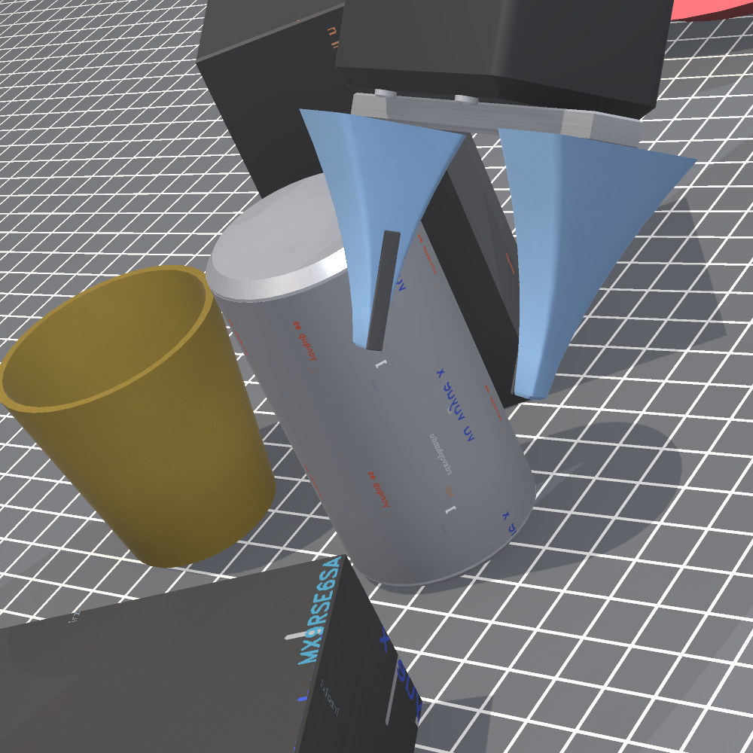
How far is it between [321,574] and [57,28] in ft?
2.534

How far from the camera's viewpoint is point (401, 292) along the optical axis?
0.562 metres

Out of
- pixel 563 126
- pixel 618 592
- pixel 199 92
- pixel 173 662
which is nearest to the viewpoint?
pixel 563 126

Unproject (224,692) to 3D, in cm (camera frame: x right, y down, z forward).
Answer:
(-4.0, 8.3, 50.9)

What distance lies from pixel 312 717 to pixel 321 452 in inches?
4.53

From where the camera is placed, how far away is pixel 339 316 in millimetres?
555

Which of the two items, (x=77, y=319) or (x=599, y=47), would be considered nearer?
(x=599, y=47)

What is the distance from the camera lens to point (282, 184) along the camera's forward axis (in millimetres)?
631

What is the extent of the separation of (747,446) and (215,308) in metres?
0.183

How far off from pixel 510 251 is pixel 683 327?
0.079m

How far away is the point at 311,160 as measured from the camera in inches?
24.65

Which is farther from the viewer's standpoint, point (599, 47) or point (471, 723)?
point (471, 723)

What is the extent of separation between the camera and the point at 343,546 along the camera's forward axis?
62.7 cm

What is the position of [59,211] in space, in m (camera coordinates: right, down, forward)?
(-0.162, -0.084, 0.984)

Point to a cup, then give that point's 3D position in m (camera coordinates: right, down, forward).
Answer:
(153, 428), at (-0.074, 0.017, 0.637)

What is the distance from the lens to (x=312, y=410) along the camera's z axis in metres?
0.576

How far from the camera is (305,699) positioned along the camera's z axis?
1.618 ft

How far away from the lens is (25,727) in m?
0.530
